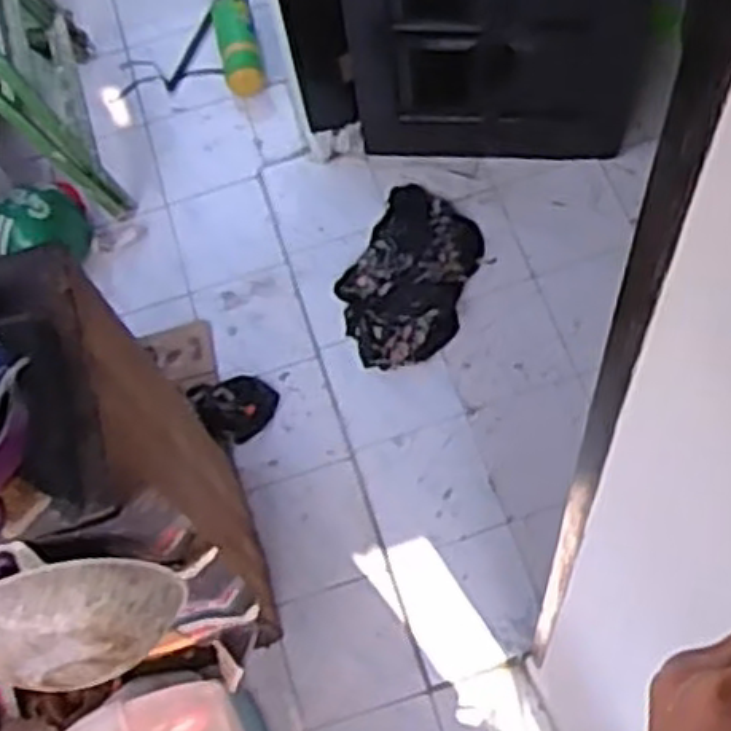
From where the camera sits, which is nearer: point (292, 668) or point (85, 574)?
point (85, 574)

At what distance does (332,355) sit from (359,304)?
153mm

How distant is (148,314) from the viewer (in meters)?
2.83

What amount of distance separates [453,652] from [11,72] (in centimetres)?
172.9

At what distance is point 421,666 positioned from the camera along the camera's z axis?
2363 millimetres

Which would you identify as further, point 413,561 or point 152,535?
point 413,561

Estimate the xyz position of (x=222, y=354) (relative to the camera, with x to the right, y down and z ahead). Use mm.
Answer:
(-376, -27, 2769)

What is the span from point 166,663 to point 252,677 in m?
0.22

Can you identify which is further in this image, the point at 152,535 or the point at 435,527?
the point at 435,527

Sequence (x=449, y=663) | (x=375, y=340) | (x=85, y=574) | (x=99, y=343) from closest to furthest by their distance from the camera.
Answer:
(x=85, y=574) < (x=99, y=343) < (x=449, y=663) < (x=375, y=340)

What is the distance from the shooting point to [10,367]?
1301 mm

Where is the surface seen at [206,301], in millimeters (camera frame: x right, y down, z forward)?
(-434, -172, 2882)

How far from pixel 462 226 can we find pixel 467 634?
1.12 meters

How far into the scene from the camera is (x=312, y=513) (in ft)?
8.19

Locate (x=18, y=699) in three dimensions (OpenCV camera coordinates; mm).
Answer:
(-695, 672, 2107)

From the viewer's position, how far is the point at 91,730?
1997mm

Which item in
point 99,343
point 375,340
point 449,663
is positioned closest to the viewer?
point 99,343

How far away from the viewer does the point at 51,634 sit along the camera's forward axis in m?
1.41

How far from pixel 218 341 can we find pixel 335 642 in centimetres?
86.6

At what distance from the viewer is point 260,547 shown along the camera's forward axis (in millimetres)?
2438

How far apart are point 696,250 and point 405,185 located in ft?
7.75

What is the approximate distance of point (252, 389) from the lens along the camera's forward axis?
8.775ft

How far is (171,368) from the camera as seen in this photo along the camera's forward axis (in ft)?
9.01
